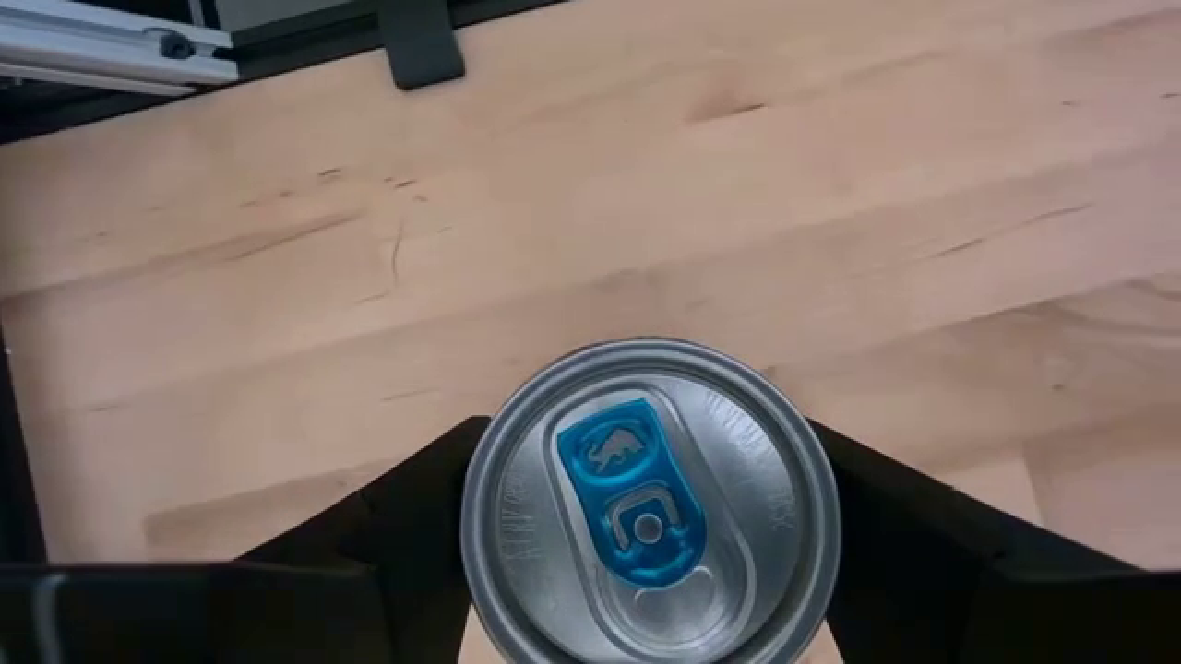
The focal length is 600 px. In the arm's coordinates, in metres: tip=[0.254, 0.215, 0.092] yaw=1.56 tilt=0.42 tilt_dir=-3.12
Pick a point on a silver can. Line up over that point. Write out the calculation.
Silver can: at (654, 513)
Going straight down, the gripper lands at: (642, 436)
Error right in the image ≈ -0.002 m
Error up in the image ≈ -0.006 m
Image right, in the arm's axes = (cos(yaw), sin(yaw)) = (cos(1.56), sin(1.56)) = (0.011, 1.000)
Image up, in the arm's axes = (-sin(yaw), cos(yaw)) = (-1.000, 0.011)
Move = error right × image right + error up × image up = -0.002 × (0.011, 1.000) + (-0.006) × (-1.000, 0.011) = (0.006, -0.002) m
Goal = tip + move = (0.254, 0.215) + (0.006, -0.002) = (0.260, 0.213) m
Length of the move = √(0.006² + (-0.002)²) = 0.006 m
Lined up to begin with (within 0.02 m)? 0.006 < 0.02, so yes
